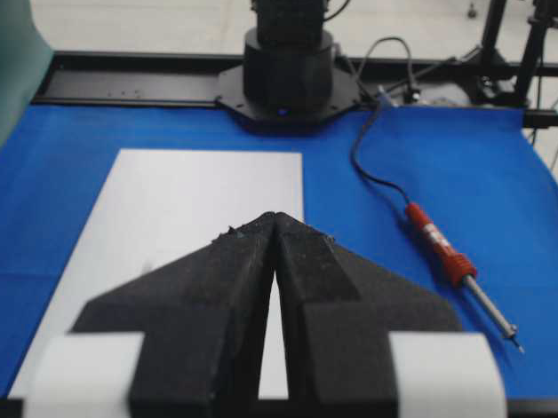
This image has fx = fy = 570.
depth reading for the soldering iron: 11.9 cm
farther of pixel (x=82, y=274) and pixel (x=478, y=236): pixel (x=478, y=236)
estimated depth of pixel (x=294, y=110): 67.7 cm
